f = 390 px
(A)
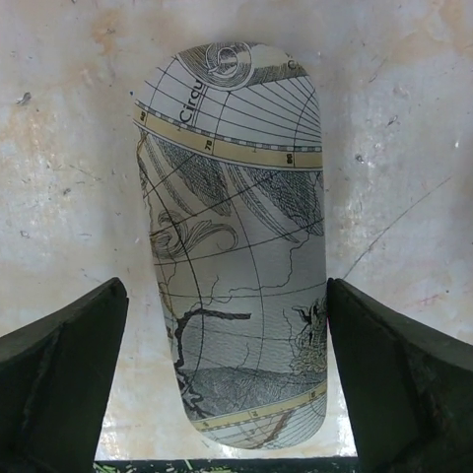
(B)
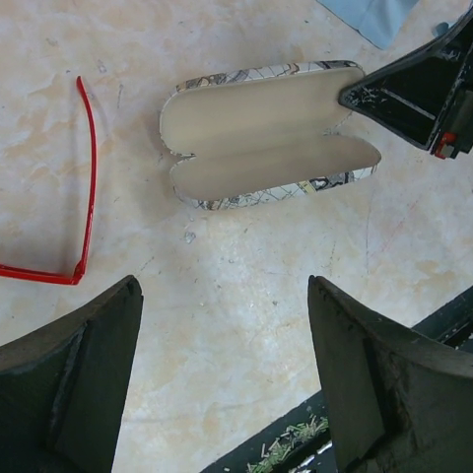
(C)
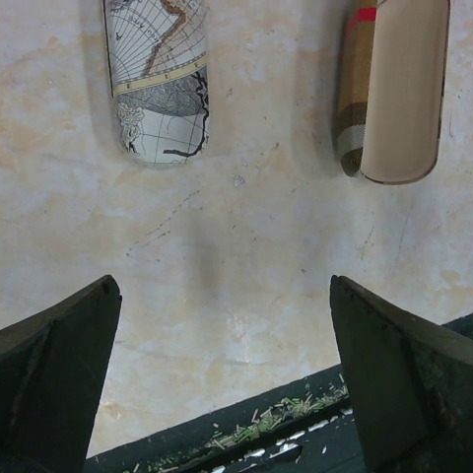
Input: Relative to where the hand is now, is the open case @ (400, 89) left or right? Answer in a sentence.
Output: From the hand's current position, the open case @ (400, 89) is to the right.
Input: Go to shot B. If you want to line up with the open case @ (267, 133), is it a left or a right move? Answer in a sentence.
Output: With respect to the fingers, the open case @ (267, 133) is located on the right.
